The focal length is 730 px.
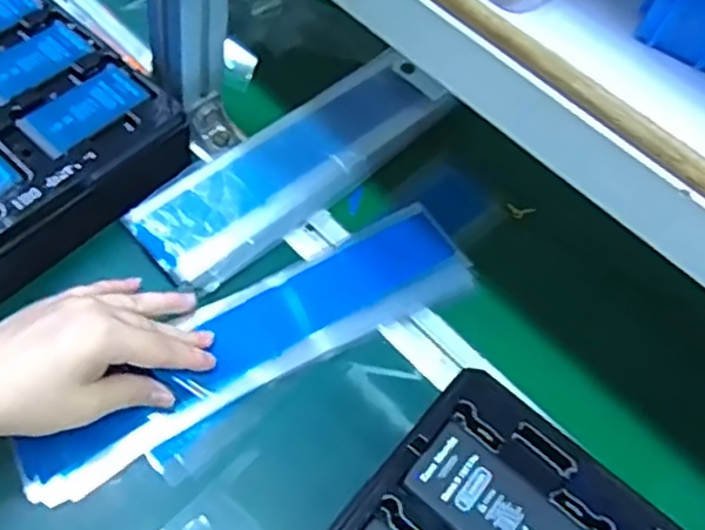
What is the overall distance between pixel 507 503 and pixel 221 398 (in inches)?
7.35

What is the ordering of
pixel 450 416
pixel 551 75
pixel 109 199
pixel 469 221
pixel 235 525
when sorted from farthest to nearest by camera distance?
pixel 469 221, pixel 109 199, pixel 235 525, pixel 450 416, pixel 551 75

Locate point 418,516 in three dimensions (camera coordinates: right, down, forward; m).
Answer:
(0.030, 0.115, 0.354)

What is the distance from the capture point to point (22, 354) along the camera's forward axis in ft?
1.261

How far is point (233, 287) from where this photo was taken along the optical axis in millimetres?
505

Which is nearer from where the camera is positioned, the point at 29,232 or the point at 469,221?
the point at 29,232

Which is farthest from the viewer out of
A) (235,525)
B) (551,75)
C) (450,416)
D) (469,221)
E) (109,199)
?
(469,221)

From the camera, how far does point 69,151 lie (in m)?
0.472

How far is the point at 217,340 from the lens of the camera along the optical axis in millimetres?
481

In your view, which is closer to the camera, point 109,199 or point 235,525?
point 235,525

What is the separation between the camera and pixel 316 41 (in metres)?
0.661

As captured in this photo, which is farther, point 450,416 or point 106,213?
point 106,213

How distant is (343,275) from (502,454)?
7.37 inches

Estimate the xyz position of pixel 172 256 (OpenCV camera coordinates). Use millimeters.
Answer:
(-121, -6, 485)

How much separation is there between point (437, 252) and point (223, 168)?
6.60 inches

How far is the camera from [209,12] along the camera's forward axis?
48.2 centimetres

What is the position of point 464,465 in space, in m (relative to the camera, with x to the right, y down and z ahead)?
(0.053, 0.096, 0.369)

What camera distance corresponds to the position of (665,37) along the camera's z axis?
1.112 feet

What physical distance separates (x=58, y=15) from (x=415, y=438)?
0.408m

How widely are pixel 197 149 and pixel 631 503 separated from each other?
1.186 feet

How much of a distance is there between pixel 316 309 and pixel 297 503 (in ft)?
0.415

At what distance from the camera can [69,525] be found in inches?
16.46

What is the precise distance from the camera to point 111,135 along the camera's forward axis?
488 millimetres
